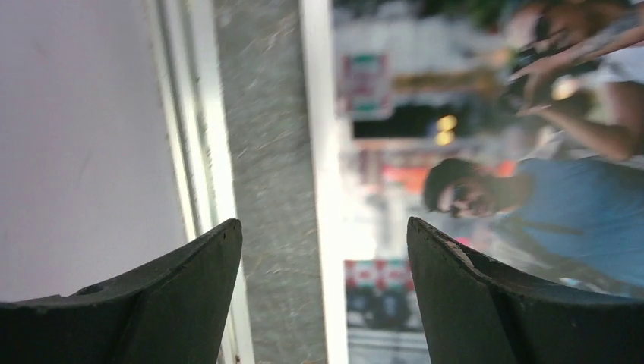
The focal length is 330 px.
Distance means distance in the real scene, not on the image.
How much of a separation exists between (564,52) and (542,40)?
0.01 meters

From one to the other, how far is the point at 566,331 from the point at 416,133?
0.533 feet

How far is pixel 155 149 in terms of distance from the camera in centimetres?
28.5

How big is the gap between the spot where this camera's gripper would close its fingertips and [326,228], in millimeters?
90

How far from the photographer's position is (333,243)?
0.789 ft

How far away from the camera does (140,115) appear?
0.874 feet

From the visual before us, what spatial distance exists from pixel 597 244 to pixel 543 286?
0.577 ft

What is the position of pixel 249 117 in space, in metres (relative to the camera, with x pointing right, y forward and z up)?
(-0.053, 0.223, 0.044)

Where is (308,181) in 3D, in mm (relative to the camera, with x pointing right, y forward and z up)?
(-13, 230, 1)

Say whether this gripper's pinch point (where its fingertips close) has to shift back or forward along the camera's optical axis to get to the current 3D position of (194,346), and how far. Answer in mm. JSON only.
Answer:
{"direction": "back", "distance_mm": 55}

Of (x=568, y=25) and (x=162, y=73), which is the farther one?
(x=162, y=73)

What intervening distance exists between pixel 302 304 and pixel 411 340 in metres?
0.09

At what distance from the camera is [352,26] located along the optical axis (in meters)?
0.19

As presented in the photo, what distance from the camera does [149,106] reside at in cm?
27.4

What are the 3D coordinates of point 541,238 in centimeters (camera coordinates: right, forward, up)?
(13.8, 20.9, -3.6)

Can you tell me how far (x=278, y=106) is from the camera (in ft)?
0.71

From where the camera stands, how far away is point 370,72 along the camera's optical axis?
196mm

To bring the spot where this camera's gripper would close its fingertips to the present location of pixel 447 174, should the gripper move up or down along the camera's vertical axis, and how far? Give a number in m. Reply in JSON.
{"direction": "up", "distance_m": 0.024}

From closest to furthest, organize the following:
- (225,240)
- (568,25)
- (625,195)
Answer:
(225,240)
(568,25)
(625,195)

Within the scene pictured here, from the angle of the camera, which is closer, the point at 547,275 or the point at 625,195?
the point at 625,195

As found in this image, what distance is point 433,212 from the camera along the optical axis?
8.57 inches

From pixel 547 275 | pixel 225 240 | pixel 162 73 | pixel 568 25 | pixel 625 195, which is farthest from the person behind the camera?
pixel 162 73

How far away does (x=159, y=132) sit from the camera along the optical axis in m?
0.29

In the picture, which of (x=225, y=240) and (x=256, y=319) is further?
(x=256, y=319)

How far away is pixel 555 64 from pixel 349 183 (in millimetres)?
134

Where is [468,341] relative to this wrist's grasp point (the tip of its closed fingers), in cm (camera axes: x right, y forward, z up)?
(3.8, -6.6, -2.2)

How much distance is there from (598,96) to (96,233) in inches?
12.86
